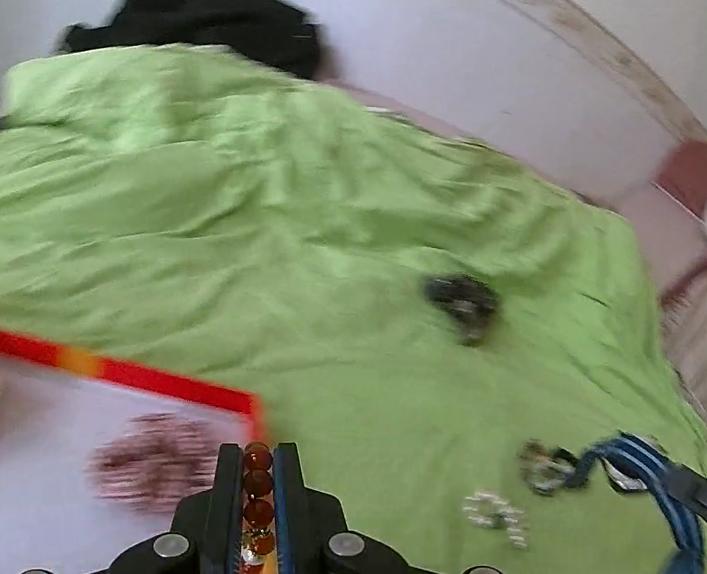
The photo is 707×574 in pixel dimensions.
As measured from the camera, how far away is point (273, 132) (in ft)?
1.75

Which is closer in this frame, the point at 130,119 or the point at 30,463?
the point at 30,463

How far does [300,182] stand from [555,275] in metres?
0.43

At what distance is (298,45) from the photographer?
2.133 ft

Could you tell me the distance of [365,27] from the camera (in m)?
0.75

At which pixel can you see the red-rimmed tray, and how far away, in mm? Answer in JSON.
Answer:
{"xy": [147, 376], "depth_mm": 265}

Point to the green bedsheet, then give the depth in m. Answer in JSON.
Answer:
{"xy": [190, 219], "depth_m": 0.475}

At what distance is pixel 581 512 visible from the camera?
0.38 metres

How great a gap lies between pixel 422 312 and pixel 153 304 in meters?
0.32

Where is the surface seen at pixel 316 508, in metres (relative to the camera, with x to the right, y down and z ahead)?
(-0.006, 0.046, 0.085)

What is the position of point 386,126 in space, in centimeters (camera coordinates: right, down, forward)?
(5.3, -22.4, 60.0)

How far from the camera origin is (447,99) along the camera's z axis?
33.42 inches

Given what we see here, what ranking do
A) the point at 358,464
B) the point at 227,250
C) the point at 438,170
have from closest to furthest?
the point at 358,464
the point at 227,250
the point at 438,170

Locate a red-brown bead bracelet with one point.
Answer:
(257,484)

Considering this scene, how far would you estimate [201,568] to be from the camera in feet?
0.20

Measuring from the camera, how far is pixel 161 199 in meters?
0.45

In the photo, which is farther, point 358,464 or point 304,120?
point 304,120

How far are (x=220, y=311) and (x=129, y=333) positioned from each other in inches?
3.67

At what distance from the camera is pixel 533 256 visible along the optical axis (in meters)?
0.66

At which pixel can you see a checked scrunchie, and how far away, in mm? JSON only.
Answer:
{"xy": [154, 463], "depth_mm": 207}

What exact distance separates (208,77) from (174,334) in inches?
14.98
